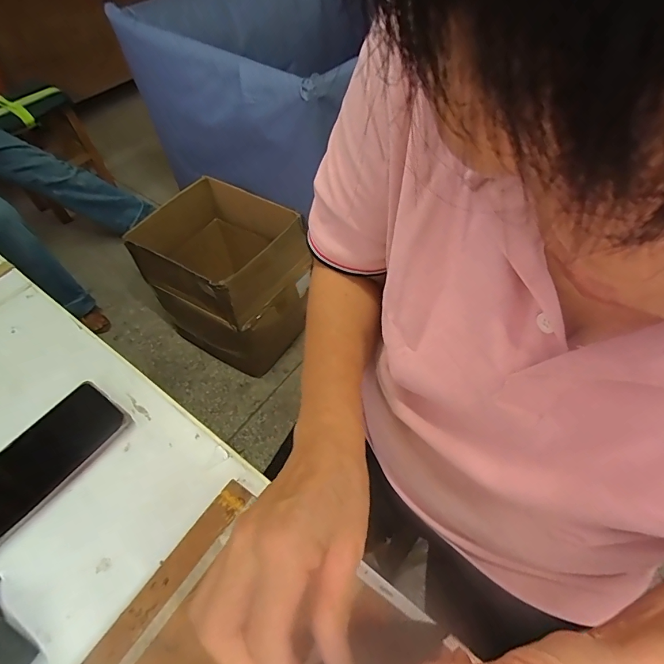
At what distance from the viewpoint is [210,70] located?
1.047 m

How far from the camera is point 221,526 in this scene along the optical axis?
32.3cm

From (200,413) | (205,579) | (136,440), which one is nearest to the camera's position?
(205,579)

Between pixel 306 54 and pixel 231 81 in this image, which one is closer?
pixel 231 81

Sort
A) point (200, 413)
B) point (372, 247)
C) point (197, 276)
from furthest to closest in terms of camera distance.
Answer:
point (200, 413) → point (197, 276) → point (372, 247)

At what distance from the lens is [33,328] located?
1.560 ft

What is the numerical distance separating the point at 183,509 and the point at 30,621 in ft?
0.421

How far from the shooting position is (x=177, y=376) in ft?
4.374

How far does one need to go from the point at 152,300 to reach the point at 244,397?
692mm

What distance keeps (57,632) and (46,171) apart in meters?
1.568

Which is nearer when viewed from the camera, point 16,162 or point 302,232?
point 302,232

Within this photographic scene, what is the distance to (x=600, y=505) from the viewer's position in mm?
226

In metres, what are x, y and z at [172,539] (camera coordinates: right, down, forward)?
(-0.139, 0.180, 0.334)

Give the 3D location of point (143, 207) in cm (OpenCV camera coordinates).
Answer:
(-86.4, -57.2, 176.8)

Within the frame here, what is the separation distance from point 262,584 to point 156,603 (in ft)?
0.597

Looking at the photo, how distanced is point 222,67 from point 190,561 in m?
1.120

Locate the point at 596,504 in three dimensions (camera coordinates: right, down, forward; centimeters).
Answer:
(15.6, 10.2, 22.7)

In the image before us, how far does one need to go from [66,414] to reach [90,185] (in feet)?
4.833

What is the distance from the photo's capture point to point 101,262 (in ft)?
4.971

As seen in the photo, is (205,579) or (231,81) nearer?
(205,579)

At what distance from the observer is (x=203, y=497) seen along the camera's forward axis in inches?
13.88

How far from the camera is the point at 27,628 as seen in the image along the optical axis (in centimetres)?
29.4

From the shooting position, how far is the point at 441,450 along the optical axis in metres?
0.299
